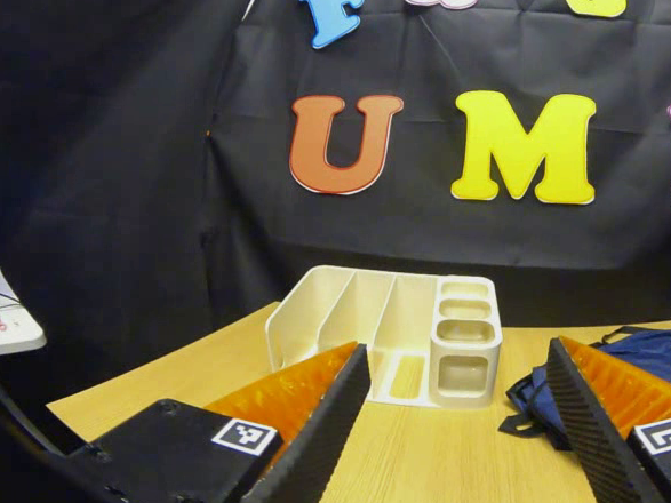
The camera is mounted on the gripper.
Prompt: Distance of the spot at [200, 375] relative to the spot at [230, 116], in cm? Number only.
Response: 78.9

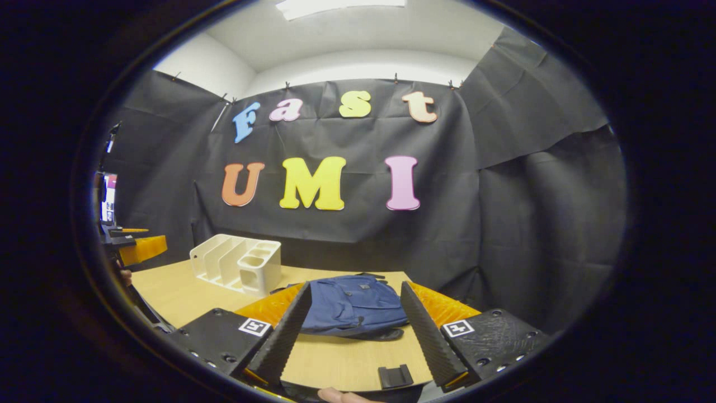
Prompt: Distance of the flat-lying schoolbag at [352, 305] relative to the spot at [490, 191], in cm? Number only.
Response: 77.0

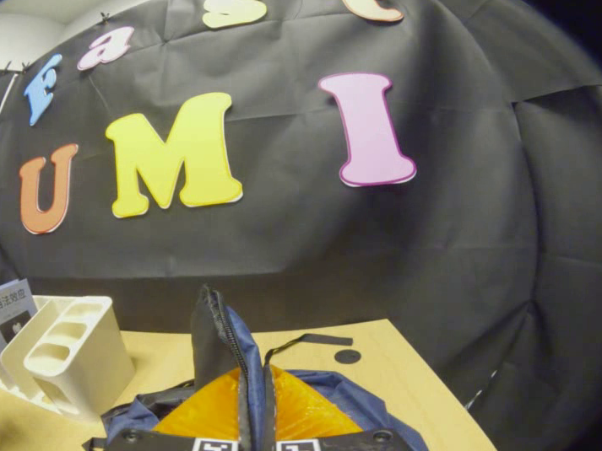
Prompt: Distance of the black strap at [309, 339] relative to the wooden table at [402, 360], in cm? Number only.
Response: 23.0

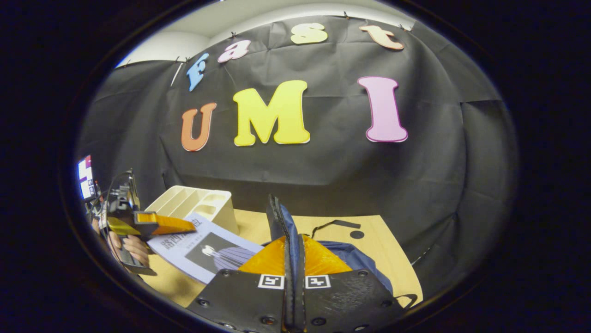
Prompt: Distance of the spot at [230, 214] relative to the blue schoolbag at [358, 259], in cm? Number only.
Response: 43.8

